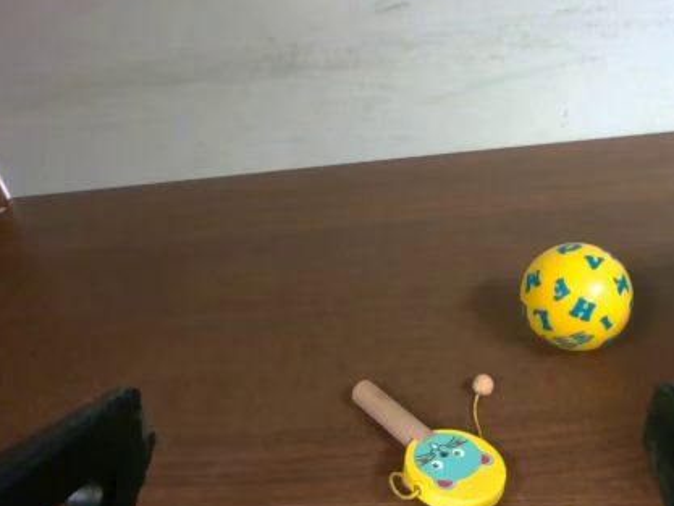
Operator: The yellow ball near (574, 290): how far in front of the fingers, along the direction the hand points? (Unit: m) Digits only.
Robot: 0.195
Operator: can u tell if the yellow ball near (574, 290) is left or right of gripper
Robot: right
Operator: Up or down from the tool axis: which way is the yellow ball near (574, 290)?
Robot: down
